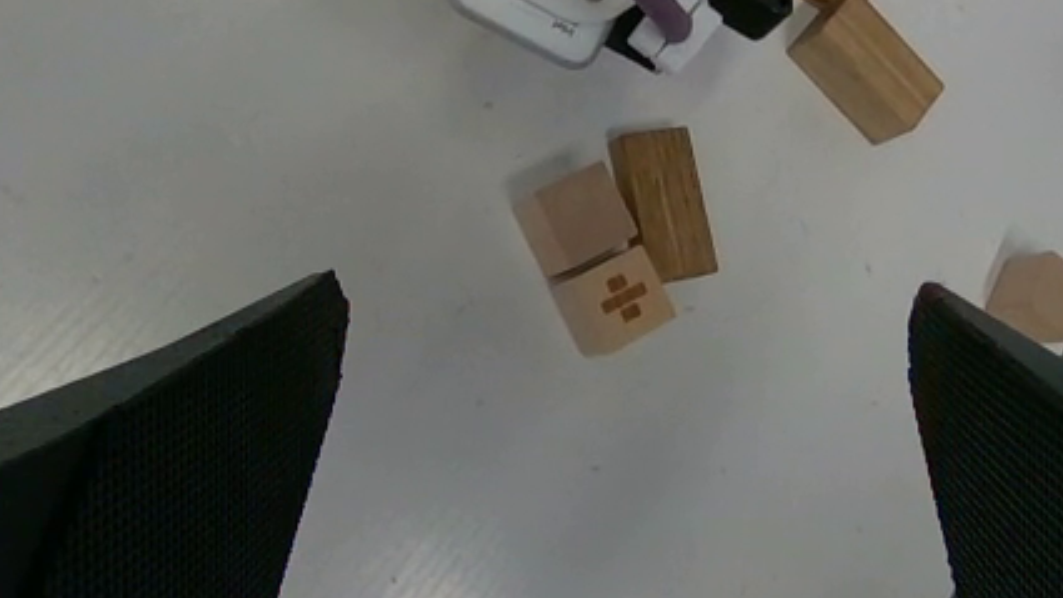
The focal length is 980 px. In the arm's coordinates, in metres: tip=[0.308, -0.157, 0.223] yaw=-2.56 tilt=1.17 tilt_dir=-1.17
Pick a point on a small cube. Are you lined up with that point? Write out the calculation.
Small cube: at (616, 304)
Going straight down, the gripper lands at: (414, 373)
Error right in the picture ≈ 0.065 m
Error up in the picture ≈ 0.026 m
Picture right, in the arm's axes = (cos(yaw), sin(yaw)) = (cos(-2.56), sin(-2.56)) = (-0.836, -0.549)
Picture up, in the arm's axes = (-sin(yaw), cos(yaw)) = (0.549, -0.836)
Move = error right × picture right + error up × picture up = 0.065 × (-0.836, -0.549) + 0.026 × (0.549, -0.836) = (-0.040, -0.057) m
New position = tip + move = (0.308, -0.157) + (-0.040, -0.057) = (0.268, -0.214) m
Distance to move = √((-0.040)² + (-0.057)²) = 0.070 m
Lined up (within 0.02 m)? 0.070 ≥ 0.02, so no
